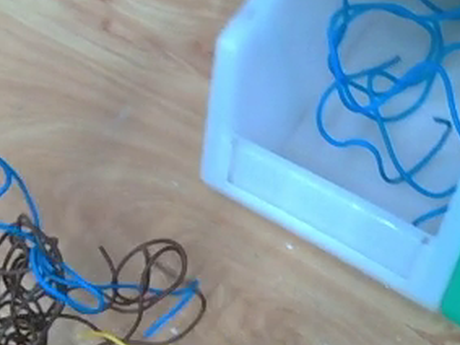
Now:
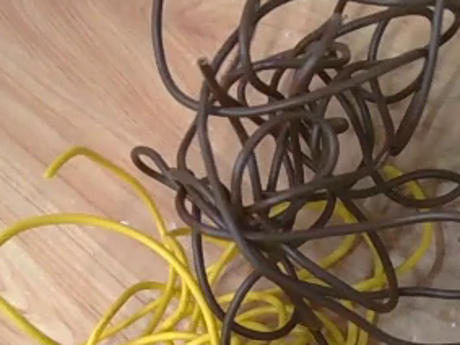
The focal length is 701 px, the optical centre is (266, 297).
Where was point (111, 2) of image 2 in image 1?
[124, 227]
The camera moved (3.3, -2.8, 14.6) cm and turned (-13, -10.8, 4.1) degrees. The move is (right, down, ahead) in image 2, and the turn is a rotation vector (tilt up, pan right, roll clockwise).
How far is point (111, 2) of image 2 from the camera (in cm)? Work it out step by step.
Same point in image 1: (124, 227)
Lens distortion: small
With the camera's turn undone = (124, 227) rotated by (13, 10.8, -4.1) degrees = (244, 69)
Shift in x = 244 − 111 = 133 px
Pixels from centre = 244 − 266 = -22 px
Depth = (focal length × move right − pixels from centre × move ahead) / shift = (701 × 3.3 − (-22) × 14.6) / 133 = (2313.3 − (-321.2)) / 133 = 2634.5 / 133 = 19.8 cm
